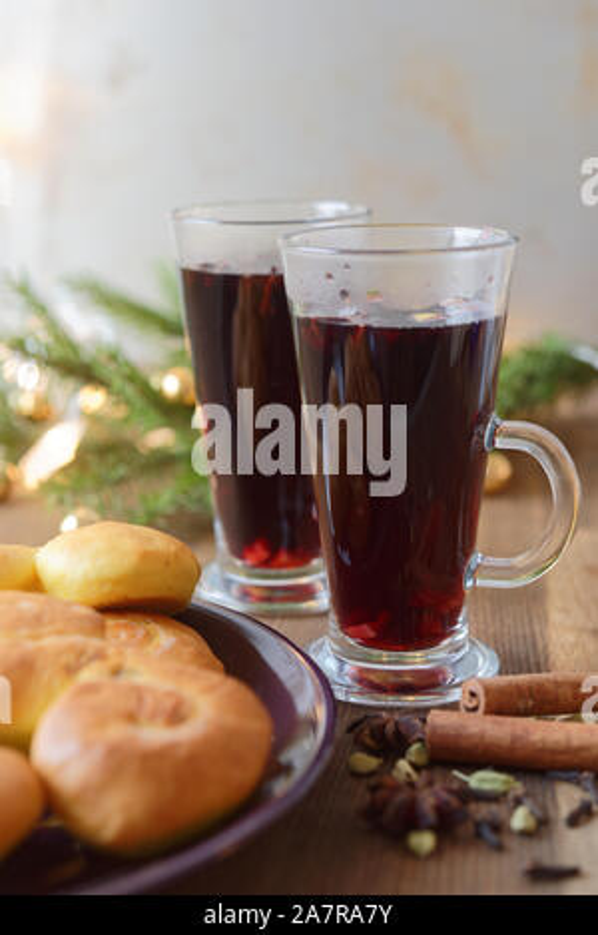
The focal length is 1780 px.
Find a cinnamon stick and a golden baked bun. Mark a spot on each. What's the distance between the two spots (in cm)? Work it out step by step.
Cinnamon stick: pixel (525, 694), depth ~ 54.3 cm
Golden baked bun: pixel (150, 752), depth ~ 44.7 cm
Gap in the image plane ~ 10.7 cm
Depth gap = 54.3 - 44.7 = 9.6 cm
Distance = sqrt(gap in the image plane**2 + depth gap**2) = sqrt(10.7**2 + 9.6**2) = 14.4 cm
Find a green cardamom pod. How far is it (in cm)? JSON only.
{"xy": [489, 782], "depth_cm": 50.4}
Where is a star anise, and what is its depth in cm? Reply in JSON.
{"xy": [413, 806], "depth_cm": 48.4}
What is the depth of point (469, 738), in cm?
51.6
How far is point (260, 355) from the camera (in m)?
0.630
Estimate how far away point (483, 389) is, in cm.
55.5
